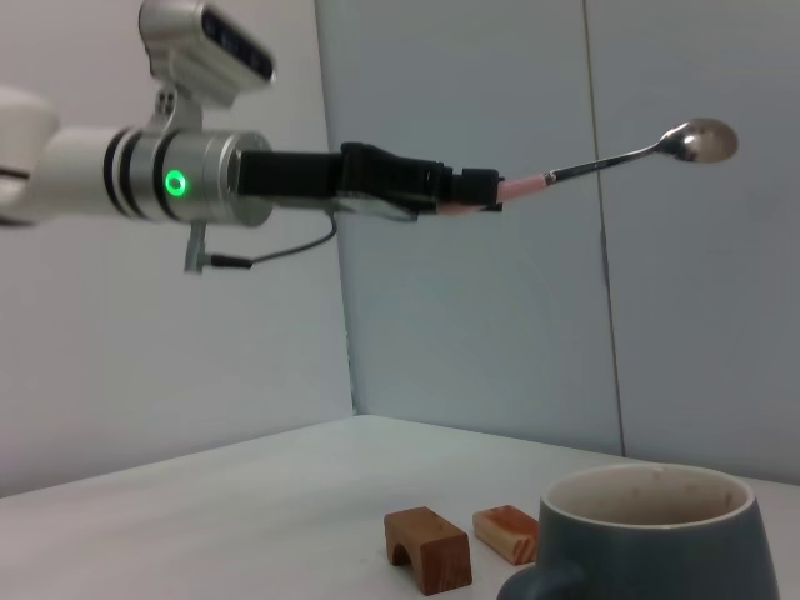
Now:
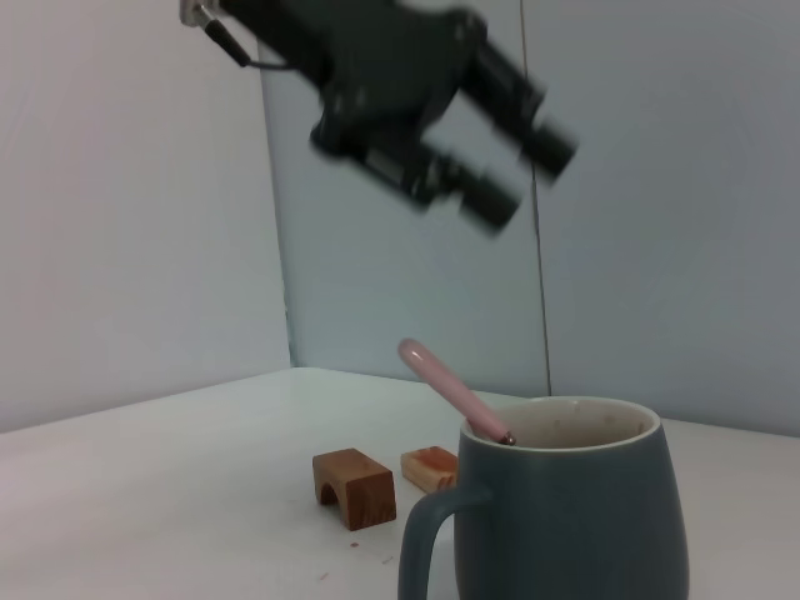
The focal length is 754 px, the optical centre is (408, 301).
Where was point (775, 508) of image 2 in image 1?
out of view
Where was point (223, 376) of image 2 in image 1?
[288, 425]
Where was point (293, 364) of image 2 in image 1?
[355, 411]
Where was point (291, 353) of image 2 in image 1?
[354, 399]
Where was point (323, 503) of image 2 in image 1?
[395, 563]
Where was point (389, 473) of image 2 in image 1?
[464, 535]
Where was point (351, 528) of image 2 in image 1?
[427, 592]
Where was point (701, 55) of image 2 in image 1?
[774, 107]
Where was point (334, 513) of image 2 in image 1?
[407, 574]
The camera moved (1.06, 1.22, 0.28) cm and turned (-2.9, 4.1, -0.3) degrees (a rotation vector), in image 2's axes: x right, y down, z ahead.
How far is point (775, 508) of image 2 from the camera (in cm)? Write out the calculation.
Match in image 1: out of view, so can't triangulate
Depth: about 42.2 cm
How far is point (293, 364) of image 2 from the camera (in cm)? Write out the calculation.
Match in image 1: (355, 411)
Lens distortion: small
Corrected for the turn = (355, 411) rotated by (2.9, -4.1, 0.3) degrees = (300, 373)
Parallax in y = 373 - 364 = 9 px, too small to triangulate
Depth: about 96.9 cm
